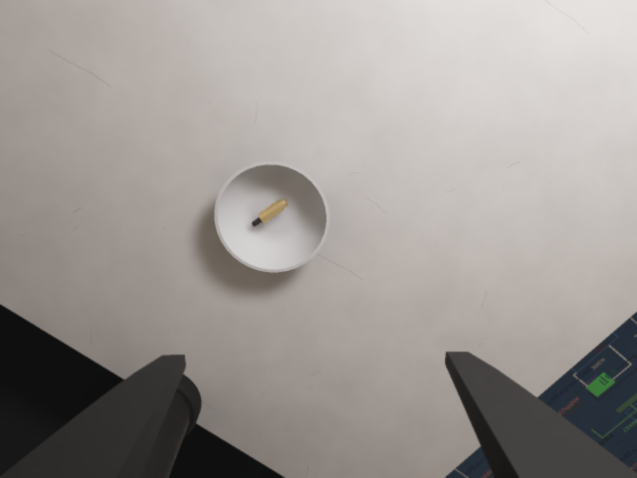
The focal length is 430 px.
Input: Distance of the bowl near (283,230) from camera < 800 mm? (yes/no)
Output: yes
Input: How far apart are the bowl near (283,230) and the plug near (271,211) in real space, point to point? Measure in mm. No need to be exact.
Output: 27 mm
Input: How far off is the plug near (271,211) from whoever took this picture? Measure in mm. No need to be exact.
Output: 400 mm
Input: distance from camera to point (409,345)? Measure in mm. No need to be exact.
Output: 464 mm
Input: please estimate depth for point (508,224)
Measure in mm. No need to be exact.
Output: 422 mm
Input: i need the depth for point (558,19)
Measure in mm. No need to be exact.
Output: 365 mm
